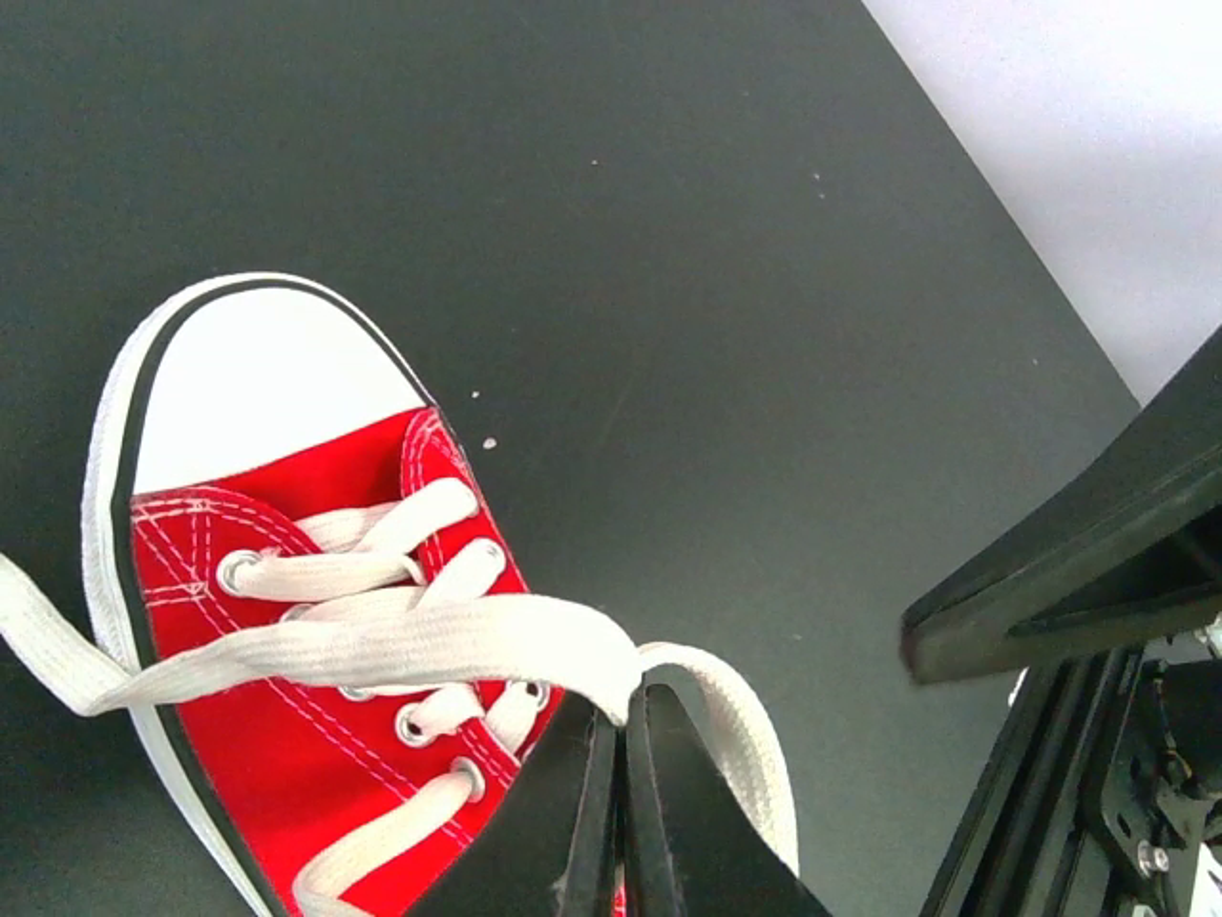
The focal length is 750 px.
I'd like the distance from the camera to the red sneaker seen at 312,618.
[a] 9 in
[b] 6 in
b
